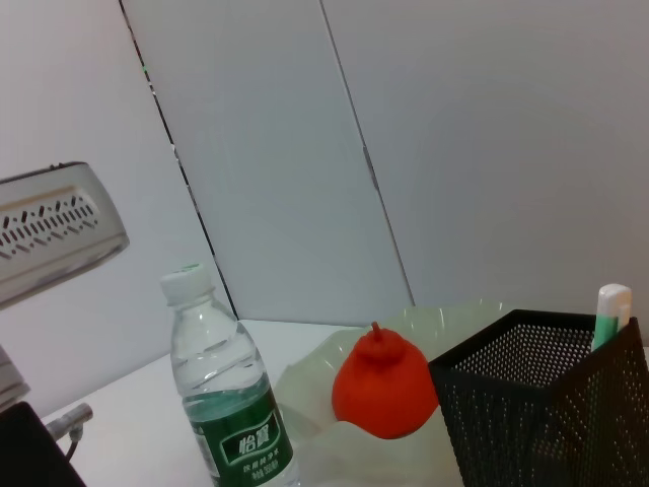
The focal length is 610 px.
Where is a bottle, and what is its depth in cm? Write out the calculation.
Pixel: (219, 370)
Edges: (182, 396), (265, 368)
Apparent span = sqrt((265 - 182)^2 + (396 - 368)^2) = 88 px
True span: about 5.8 cm
Distance = focal length * true span / apparent span = 610 * 5.8 / 88 = 40.2 cm
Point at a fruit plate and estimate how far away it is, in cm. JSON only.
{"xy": [337, 450], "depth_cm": 40.9}
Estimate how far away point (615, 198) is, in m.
0.472
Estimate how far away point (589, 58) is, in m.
0.450
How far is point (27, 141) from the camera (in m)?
0.820
